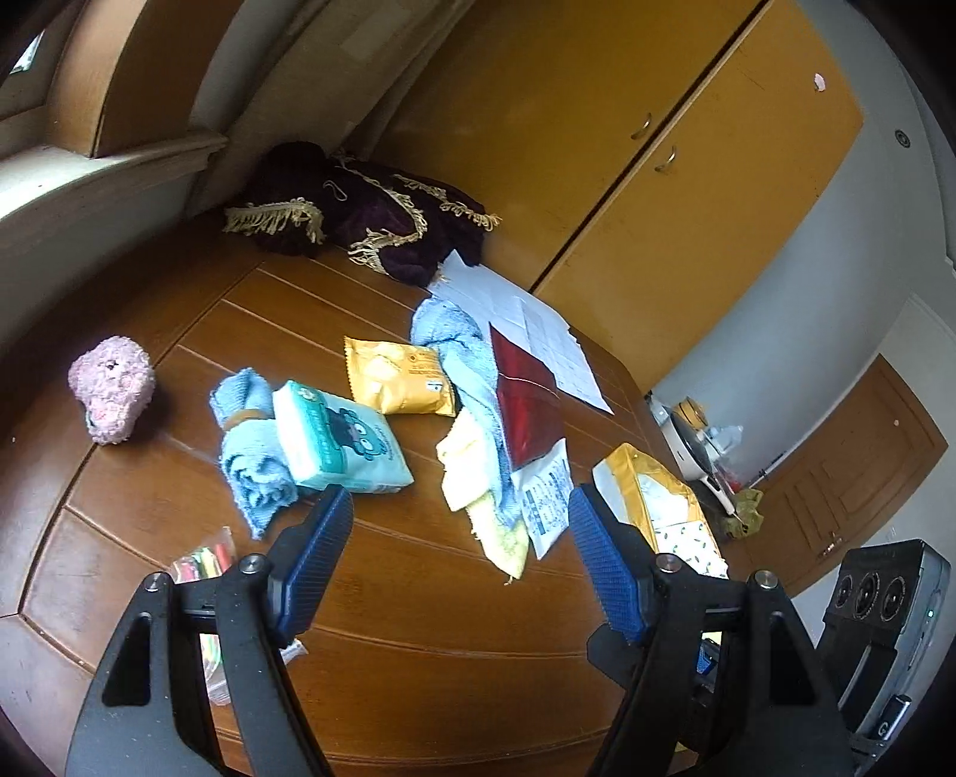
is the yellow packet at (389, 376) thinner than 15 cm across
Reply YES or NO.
YES
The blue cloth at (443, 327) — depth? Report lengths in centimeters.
approx. 30 cm
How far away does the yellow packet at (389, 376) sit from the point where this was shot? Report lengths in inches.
approx. 10 in
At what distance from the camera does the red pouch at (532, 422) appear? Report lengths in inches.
approx. 9 in
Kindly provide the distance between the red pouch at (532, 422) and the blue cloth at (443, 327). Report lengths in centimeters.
approx. 11 cm
